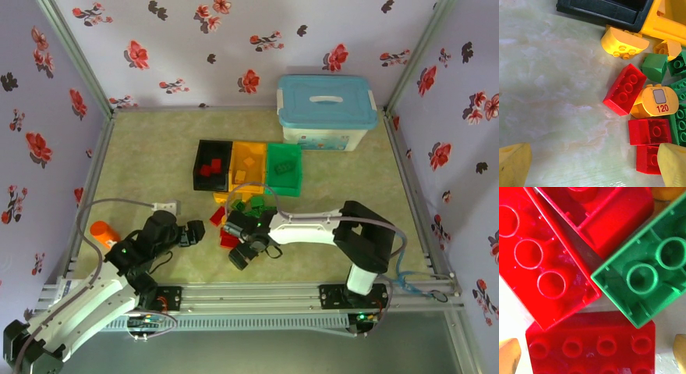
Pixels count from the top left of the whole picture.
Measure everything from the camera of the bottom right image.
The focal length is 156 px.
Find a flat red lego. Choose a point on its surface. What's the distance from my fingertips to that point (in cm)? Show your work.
Where the fingertips would meet: at (596, 343), depth ≈ 9.3 cm
Flat red lego: at (591, 353), depth ≈ 8.0 cm
Forward = object depth - fingertip depth = 8.0 - 9.3 = -1.3 cm
Right of the fingertips ≈ -0.3 cm
Down from the fingertips ≈ 0.0 cm
Straight-line distance = sqrt(forward^2 + right^2 + down^2) = sqrt((-1.3)^2 + (-0.3)^2 + 0.0^2) = 1.3 cm
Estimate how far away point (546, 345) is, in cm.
7.7
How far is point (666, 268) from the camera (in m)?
0.07
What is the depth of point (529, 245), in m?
0.07
